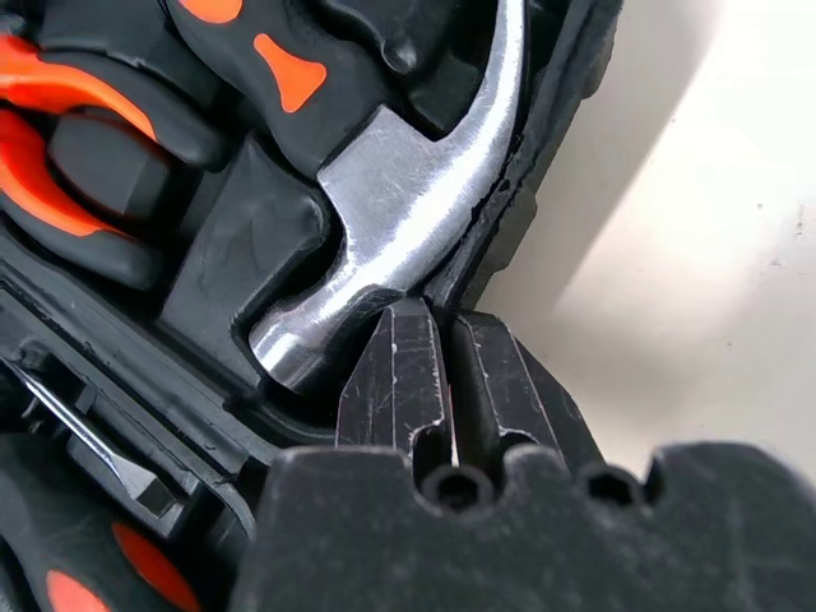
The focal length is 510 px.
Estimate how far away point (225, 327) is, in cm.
12.0
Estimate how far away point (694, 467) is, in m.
0.05
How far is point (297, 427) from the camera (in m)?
0.12
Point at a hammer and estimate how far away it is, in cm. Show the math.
Position in the image: (403, 191)
Opposite edges: (251, 350), (522, 67)
Size in the image = √((522 - 251)² + (350 - 67)²) = 392 px
Physical size ≈ 8.4 cm
Depth = focal length · physical size / size in the image = 510 · 8.4 / 392 = 10.9 cm
